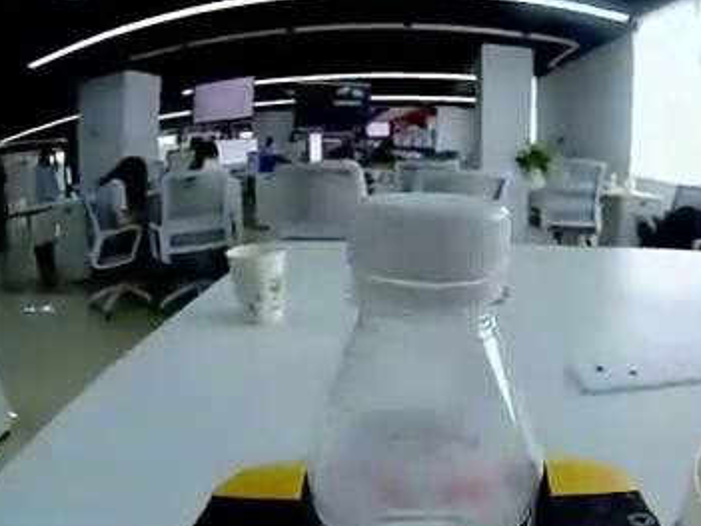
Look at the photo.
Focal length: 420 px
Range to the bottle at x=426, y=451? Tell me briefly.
Seen from the camera, the bottle at x=426, y=451 lies at a depth of 8 centimetres.
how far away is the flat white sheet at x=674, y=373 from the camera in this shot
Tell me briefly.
The flat white sheet at x=674, y=373 appears at a camera distance of 31 centimetres.
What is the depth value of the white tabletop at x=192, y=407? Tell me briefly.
The z-distance from the camera to the white tabletop at x=192, y=407 is 32 centimetres.
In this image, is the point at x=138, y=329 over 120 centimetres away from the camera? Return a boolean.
true
